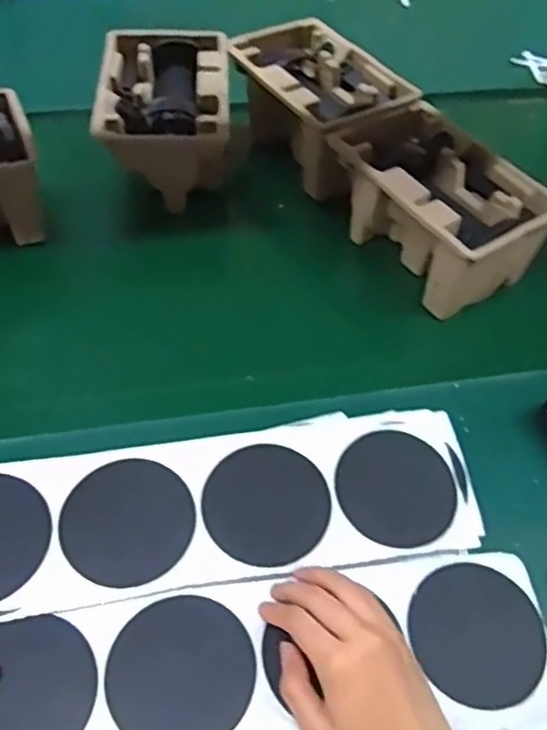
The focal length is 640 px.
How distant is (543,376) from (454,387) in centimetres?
8.7

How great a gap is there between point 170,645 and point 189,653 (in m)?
0.013

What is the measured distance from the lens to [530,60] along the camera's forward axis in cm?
104.4

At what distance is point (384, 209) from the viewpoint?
71.1cm

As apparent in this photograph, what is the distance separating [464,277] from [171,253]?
1.202 feet

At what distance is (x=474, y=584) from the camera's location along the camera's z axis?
1.475 feet

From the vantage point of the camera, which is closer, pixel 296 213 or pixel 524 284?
pixel 296 213

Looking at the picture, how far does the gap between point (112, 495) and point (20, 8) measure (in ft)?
3.071

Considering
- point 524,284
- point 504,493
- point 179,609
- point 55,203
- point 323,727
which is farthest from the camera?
point 524,284

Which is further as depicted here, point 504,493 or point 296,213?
point 296,213

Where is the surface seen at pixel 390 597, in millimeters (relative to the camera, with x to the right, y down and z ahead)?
(82, 163, 447)

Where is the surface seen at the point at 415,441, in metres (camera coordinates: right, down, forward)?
(0.115, 0.062, 0.523)

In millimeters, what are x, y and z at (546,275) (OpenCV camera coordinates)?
(367, -120, 871)

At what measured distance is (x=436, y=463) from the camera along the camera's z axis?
51.2 centimetres

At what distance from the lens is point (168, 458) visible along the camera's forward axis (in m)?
0.491

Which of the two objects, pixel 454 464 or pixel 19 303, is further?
pixel 19 303

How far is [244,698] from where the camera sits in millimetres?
402

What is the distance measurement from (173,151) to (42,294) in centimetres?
23.9

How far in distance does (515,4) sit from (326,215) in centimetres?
69.8

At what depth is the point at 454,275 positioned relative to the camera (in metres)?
0.630

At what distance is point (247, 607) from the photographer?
1.419ft

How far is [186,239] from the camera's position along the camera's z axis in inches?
31.74

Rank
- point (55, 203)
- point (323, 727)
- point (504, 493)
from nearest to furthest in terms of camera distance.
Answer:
point (323, 727)
point (504, 493)
point (55, 203)
